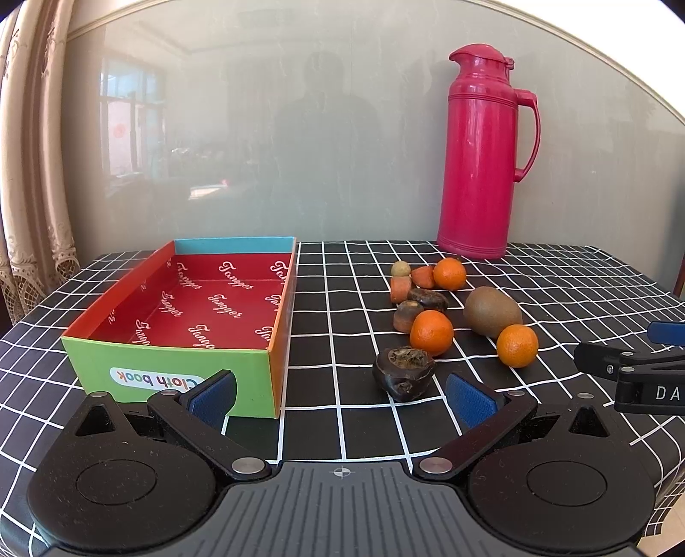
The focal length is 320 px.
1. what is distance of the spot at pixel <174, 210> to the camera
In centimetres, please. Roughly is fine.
56
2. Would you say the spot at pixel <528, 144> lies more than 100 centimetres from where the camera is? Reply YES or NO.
NO
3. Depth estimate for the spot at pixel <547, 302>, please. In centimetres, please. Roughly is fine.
37
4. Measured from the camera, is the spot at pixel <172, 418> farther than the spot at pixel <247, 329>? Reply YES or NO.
NO
